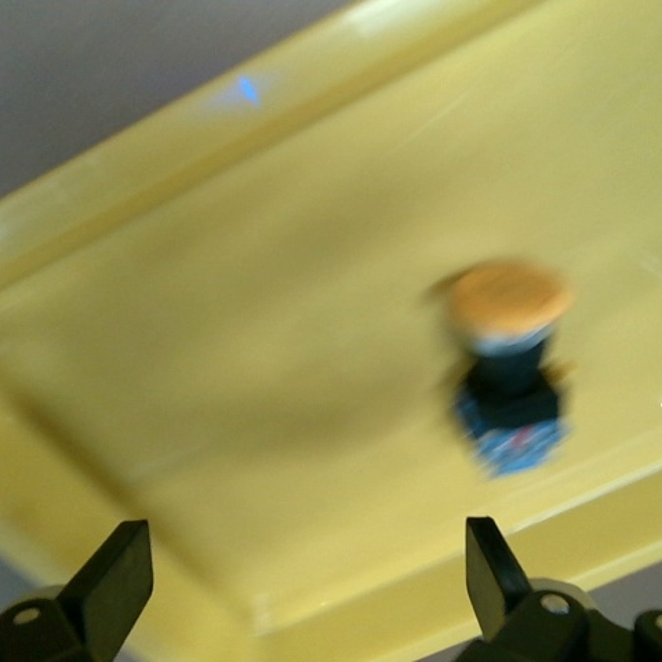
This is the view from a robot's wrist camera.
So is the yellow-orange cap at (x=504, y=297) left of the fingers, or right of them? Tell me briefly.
From what I can see, right.
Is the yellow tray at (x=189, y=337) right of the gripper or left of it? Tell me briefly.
The yellow tray at (x=189, y=337)? left.
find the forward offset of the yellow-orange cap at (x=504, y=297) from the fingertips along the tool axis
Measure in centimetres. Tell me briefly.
Roughly 2.5 centimetres ahead of the tips.
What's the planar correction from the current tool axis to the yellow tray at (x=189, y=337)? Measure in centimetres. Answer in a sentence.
Move the gripper 4.4 centimetres left and 5.5 centimetres up.
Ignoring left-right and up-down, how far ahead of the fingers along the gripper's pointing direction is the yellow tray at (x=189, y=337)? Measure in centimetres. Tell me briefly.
About 3.4 centimetres.
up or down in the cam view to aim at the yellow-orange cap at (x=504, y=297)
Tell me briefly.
Up, in its own frame.
